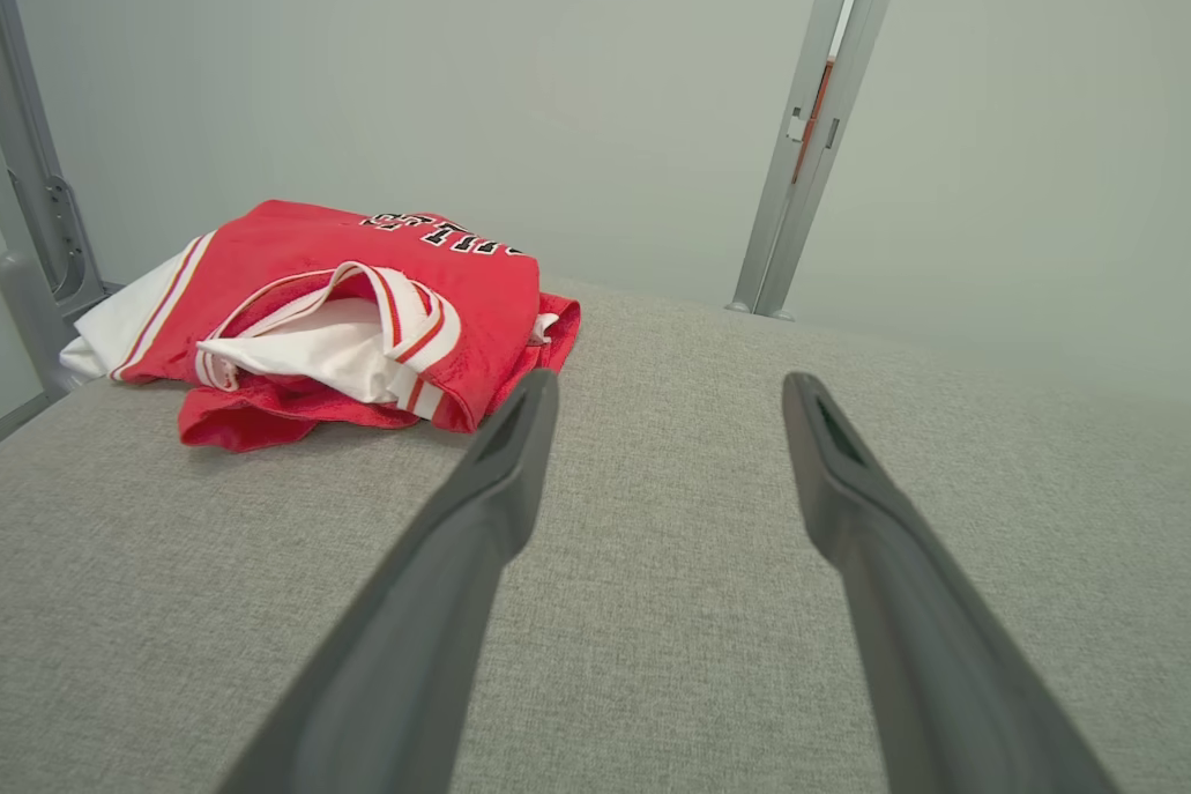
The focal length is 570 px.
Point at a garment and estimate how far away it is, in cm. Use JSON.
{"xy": [332, 316], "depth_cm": 27.5}
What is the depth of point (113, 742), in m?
0.158
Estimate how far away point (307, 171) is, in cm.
73.4
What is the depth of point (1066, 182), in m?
0.682
